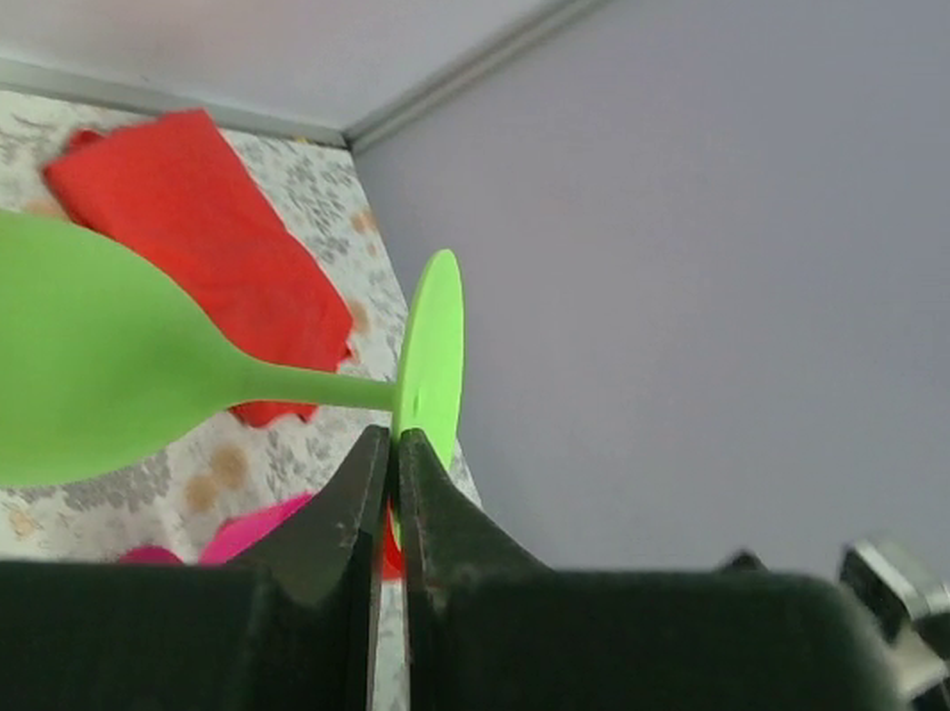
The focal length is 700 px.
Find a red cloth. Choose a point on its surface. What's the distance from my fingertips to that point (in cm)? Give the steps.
Where the fingertips would meet: pixel (383, 438), depth ≈ 14.9 cm
Red cloth: pixel (161, 186), depth ≈ 59.1 cm
Forward = object depth - fingertip depth = 59.1 - 14.9 = 44.2 cm
Right of the fingertips ≈ -20.2 cm
Down from the fingertips ≈ -16.0 cm
Straight-line distance = sqrt(forward^2 + right^2 + down^2) = sqrt(44.2^2 + (-20.2)^2 + (-16.0)^2) = 51.2 cm
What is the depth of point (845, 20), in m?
0.688
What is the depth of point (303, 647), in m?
0.045
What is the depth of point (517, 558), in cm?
7.9
